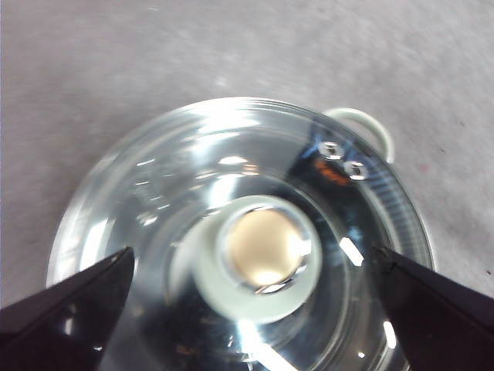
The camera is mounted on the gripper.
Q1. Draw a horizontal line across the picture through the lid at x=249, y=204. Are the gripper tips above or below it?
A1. Below.

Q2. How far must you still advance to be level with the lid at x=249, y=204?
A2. 7.2 centimeters.

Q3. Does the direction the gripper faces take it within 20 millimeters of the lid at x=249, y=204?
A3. Yes.

